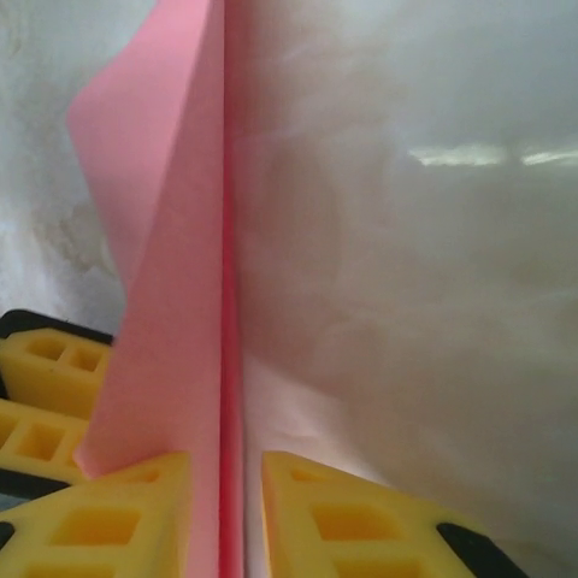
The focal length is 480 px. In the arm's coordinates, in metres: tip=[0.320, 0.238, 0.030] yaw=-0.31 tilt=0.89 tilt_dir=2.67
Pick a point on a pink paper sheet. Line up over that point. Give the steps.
Pink paper sheet: at (147, 119)
Where the gripper would land: (299, 433)
Gap right in the image ~ -0.049 m
Gap up in the image ~ 0.066 m
Image right, in the arm's axes = (cos(yaw), sin(yaw)) = (cos(-0.31), sin(-0.31)) = (0.952, -0.305)
Image up, in the arm's axes = (-sin(yaw), cos(yaw)) = (0.305, 0.952)
Move = gap right * image right + gap up * image up = -0.049 * (0.952, -0.305) + 0.066 * (0.305, 0.952) = (-0.027, 0.078) m
New position = tip + move = (0.320, 0.238) + (-0.027, 0.078) = (0.293, 0.316) m
Length of the move = sqrt((-0.027)**2 + 0.078**2) = 0.083 m
Already lined up (within 0.02 m)? 0.083 >= 0.02, so no
